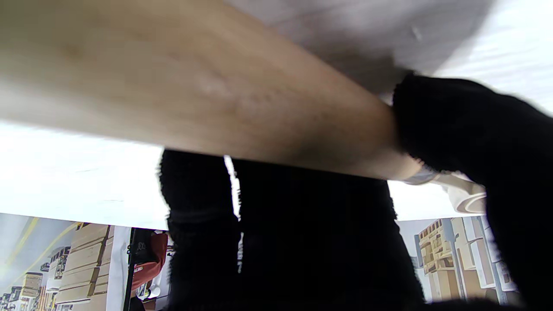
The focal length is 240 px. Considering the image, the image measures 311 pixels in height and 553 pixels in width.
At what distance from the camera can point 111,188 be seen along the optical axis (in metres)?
0.191

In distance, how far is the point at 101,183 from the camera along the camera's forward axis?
17.8 centimetres
